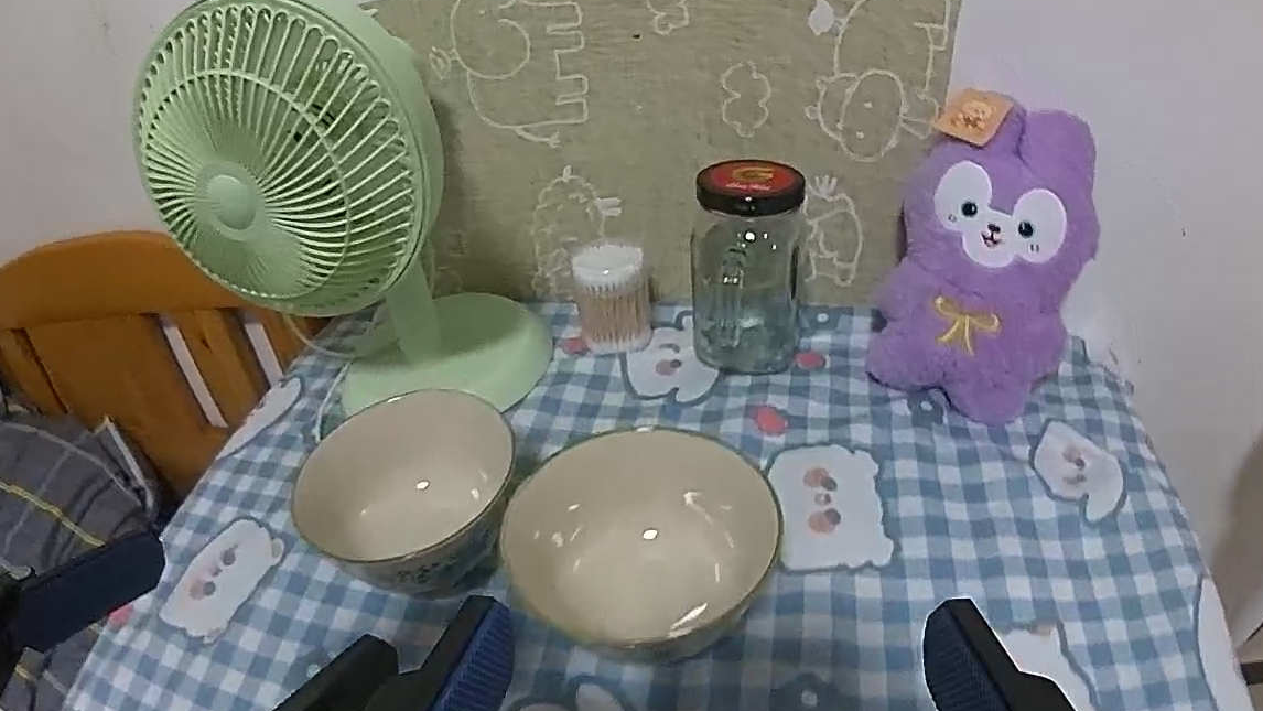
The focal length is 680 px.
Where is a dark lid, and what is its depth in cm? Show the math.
Pixel: (751, 184)
Opposite edges: (697, 188), (805, 188)
Apparent size = 805 - 697 = 108 px
Actual size ≈ 6.8 cm
Distance = focal length · actual size / apparent size = 680 · 6.8 / 108 = 42.8 cm
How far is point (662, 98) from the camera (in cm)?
45.2
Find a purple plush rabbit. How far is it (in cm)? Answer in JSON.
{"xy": [1001, 219], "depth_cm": 39.3}
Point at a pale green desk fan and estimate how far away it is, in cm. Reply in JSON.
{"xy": [284, 119], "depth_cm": 24.8}
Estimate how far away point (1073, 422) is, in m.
0.445
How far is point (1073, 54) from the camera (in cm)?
38.5
